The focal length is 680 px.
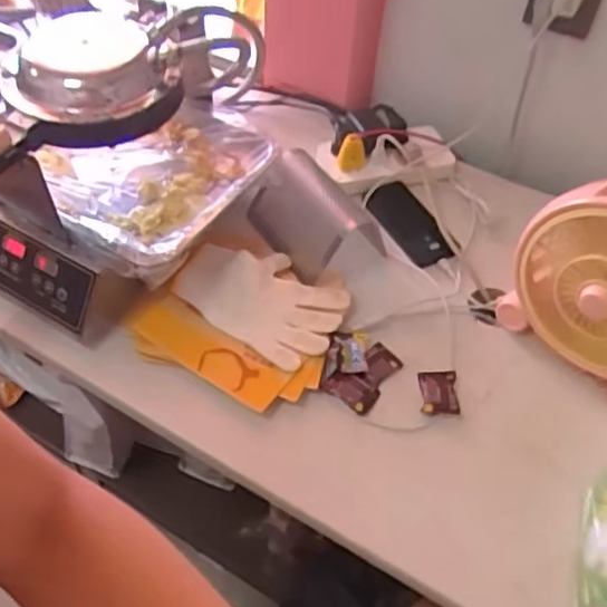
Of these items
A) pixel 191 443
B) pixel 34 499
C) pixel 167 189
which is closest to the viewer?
pixel 34 499

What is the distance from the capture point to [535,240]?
759 mm

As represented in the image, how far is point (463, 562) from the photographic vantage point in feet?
2.149

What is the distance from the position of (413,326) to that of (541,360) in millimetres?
148

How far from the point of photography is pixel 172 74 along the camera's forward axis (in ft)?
2.411

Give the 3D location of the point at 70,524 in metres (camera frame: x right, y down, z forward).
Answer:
(-0.124, 0.118, 0.357)

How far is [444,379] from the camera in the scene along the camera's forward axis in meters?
0.765

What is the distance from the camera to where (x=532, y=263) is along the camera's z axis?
2.649 ft

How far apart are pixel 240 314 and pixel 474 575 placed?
0.372 m

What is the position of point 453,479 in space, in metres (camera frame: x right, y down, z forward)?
(0.156, 0.183, 0.719)

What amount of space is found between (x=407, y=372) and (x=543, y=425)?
0.510 feet

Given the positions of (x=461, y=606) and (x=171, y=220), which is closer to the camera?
(x=461, y=606)

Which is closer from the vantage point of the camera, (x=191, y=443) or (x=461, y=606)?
(x=461, y=606)

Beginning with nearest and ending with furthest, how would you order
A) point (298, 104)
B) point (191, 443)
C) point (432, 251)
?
point (191, 443), point (432, 251), point (298, 104)

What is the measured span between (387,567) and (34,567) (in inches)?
15.53

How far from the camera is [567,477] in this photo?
722 millimetres

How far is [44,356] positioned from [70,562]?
474mm

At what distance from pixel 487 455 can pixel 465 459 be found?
24 mm

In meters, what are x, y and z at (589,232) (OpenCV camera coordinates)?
(0.319, -0.079, 0.779)

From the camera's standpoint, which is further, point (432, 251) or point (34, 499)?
point (432, 251)

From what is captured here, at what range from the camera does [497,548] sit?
669 millimetres

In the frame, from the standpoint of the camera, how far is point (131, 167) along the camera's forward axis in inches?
32.65

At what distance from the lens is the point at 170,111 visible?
0.701 m
